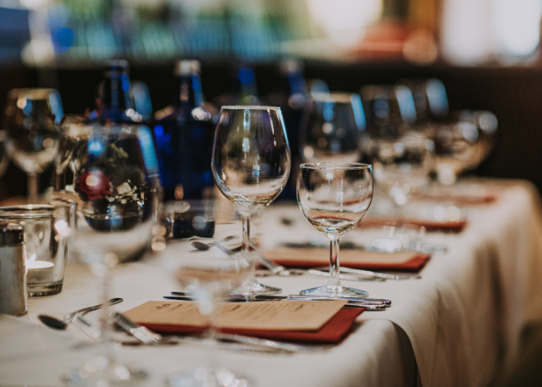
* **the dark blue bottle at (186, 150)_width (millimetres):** 72
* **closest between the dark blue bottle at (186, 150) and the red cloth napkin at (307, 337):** red cloth napkin
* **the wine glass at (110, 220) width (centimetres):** 8.2
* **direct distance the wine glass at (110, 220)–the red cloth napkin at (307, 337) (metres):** 0.191
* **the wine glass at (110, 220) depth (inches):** 32.5
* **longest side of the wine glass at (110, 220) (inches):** 9.0
